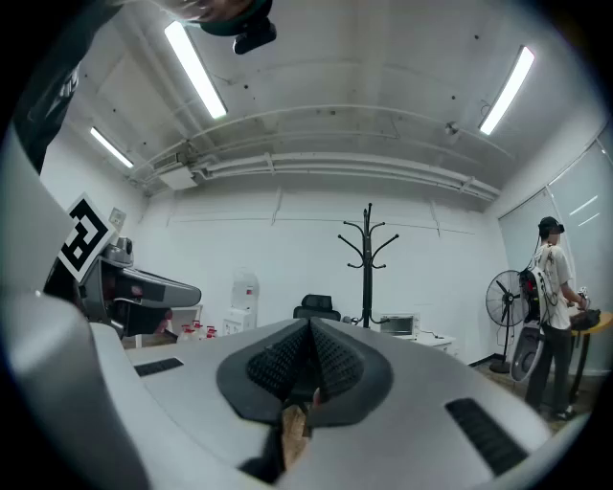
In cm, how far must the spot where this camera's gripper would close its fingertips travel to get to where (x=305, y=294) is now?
174.6

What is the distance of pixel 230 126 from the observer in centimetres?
197.1

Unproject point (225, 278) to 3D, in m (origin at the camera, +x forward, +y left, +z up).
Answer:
(1.950, 1.262, -0.466)

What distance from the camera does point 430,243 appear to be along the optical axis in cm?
173.4

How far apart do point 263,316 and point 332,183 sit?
2.24 m

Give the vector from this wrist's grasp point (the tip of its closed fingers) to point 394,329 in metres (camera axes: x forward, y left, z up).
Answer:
(1.008, -0.769, -0.697)

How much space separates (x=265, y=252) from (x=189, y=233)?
1765 mm

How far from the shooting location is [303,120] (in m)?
1.99

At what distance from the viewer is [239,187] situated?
249.1 cm

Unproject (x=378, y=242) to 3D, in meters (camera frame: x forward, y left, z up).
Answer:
(1.844, -0.917, 0.068)

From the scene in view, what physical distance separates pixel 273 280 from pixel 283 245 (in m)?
0.51

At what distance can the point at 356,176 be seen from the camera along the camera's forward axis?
7.355 feet

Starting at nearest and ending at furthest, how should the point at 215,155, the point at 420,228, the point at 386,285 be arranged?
the point at 386,285 → the point at 420,228 → the point at 215,155

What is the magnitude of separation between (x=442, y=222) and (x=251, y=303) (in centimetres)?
306.3

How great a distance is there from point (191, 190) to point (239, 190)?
1.56 metres

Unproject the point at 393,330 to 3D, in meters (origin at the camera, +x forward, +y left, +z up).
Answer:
(1.114, -0.753, -0.759)

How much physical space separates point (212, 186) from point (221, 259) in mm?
1789

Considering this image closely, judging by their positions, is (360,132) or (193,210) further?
(193,210)

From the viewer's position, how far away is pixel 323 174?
7.659ft

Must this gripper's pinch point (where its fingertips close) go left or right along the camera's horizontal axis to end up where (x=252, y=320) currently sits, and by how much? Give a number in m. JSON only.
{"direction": "left", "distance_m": 0.734}

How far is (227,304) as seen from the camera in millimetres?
1829

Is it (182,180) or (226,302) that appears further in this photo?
(182,180)

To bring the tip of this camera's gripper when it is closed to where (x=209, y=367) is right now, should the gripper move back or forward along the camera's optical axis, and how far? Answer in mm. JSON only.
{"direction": "back", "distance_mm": 62}

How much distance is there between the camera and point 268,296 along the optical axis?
5.962ft

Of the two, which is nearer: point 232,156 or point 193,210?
point 232,156

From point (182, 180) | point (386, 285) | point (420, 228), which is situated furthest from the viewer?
point (182, 180)

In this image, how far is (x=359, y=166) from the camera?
1734 mm
